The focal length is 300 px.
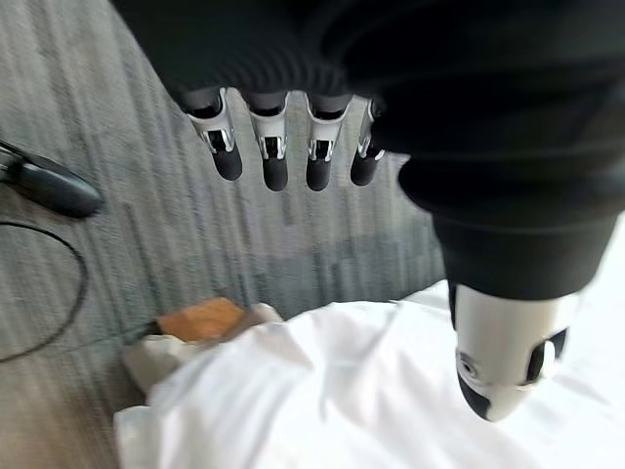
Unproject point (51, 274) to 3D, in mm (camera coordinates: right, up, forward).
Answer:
(-438, -39, 506)

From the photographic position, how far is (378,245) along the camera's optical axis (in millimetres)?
914

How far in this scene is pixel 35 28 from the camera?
0.46 metres

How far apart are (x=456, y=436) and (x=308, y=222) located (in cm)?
59.5

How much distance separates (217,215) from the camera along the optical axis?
640mm

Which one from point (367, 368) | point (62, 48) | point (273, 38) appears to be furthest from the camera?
point (62, 48)

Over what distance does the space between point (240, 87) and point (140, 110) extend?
0.59 m

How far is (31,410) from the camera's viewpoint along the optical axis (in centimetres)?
50.9

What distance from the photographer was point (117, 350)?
1.839ft

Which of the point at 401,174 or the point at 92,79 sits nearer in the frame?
the point at 401,174

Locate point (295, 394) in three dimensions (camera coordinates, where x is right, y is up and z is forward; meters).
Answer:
(-0.020, -0.129, 0.275)

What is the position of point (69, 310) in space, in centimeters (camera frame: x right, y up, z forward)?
(-42.0, -10.1, 52.2)

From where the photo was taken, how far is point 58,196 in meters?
0.48

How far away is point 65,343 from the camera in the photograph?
0.52 metres

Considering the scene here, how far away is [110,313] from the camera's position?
0.55 meters

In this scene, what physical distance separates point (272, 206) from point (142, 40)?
0.65m

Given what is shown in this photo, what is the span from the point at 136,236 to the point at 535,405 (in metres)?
0.61

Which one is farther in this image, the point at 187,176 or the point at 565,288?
the point at 187,176

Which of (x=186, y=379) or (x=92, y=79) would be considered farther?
(x=92, y=79)

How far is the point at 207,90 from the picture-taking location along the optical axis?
90mm

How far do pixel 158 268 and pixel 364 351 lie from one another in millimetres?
450

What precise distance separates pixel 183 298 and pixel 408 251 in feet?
2.21

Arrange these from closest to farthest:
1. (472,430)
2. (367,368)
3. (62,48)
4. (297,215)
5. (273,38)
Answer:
(273,38) → (472,430) → (367,368) → (62,48) → (297,215)
